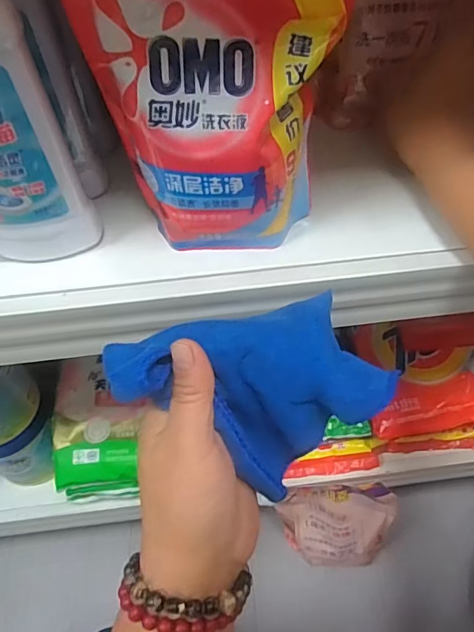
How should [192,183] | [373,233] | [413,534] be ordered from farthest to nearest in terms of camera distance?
[413,534]
[373,233]
[192,183]

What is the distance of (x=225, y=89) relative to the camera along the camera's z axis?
308 millimetres

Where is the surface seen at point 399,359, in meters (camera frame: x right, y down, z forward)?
(0.231, 0.062, 0.692)

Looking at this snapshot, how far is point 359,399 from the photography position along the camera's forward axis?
0.29 m

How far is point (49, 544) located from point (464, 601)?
2.171 feet

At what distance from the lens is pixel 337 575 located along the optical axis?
0.80 metres

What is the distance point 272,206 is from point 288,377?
137 mm

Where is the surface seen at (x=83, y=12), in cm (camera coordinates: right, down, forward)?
(-8.7, -17.4, 28.8)

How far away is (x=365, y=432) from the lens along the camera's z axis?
688mm

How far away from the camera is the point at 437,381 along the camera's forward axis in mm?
664

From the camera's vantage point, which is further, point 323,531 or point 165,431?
point 323,531

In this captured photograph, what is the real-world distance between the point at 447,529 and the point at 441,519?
16 mm

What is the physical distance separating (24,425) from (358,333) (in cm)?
46.4

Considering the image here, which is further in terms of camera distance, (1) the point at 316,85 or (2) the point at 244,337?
(1) the point at 316,85

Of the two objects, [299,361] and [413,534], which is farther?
[413,534]

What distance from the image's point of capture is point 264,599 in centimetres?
78.1

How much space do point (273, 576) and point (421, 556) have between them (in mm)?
240

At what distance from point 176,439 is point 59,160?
0.684 ft

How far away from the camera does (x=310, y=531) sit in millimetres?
742

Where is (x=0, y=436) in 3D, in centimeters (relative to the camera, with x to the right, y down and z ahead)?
(-28.6, 14.6, 62.7)

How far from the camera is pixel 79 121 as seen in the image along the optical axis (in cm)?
39.7

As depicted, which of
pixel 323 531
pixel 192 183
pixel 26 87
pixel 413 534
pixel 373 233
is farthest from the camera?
pixel 413 534

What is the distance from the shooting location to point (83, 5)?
284 mm
